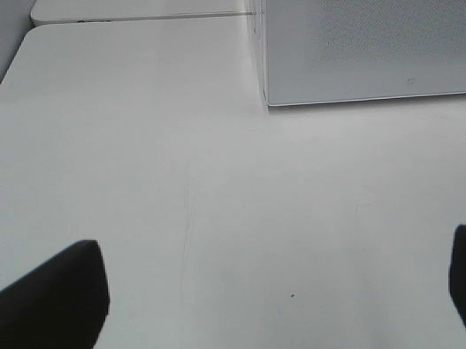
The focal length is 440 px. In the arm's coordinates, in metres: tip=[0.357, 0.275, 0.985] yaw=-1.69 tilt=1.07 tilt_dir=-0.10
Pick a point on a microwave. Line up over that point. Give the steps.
Microwave: at (347, 33)
Where the gripper would land: below the image
Offset right in the image ≈ 0.066 m
Offset up in the image ≈ 0.335 m
Image right, in the arm's axes = (cos(yaw), sin(yaw)) = (cos(-1.69), sin(-1.69)) = (-0.119, -0.993)
Image up, in the arm's axes = (-sin(yaw), cos(yaw)) = (0.993, -0.119)
Move = offset right × image right + offset up × image up = 0.066 × (-0.119, -0.993) + 0.335 × (0.993, -0.119) = (0.325, -0.105) m
Target = tip + move = (0.357, 0.275) + (0.325, -0.105) = (0.682, 0.170) m
Length of the move = √(0.325² + (-0.105)²) = 0.342 m
Lined up before the move (within 0.02 m)? 0.342 ≥ 0.02, so no
